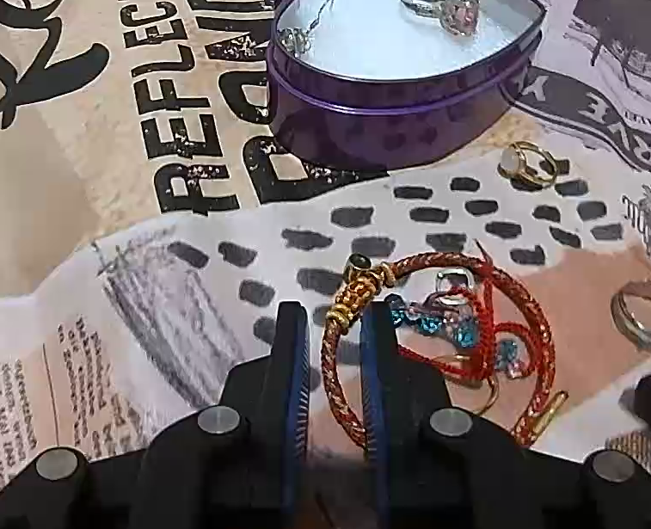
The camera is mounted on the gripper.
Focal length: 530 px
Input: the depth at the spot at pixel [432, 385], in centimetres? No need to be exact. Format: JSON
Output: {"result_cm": 10}
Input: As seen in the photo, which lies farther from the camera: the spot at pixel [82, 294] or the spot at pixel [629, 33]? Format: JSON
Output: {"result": "spot at pixel [629, 33]"}
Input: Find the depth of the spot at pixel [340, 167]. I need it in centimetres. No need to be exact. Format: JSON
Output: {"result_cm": 16}
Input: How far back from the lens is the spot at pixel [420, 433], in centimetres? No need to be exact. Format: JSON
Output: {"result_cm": 8}
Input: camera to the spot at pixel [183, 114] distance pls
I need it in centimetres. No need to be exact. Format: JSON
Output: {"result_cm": 15}
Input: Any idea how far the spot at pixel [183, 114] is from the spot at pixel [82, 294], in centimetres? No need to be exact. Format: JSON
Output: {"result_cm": 6}
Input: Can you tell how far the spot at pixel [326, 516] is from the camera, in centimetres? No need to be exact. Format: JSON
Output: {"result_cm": 10}
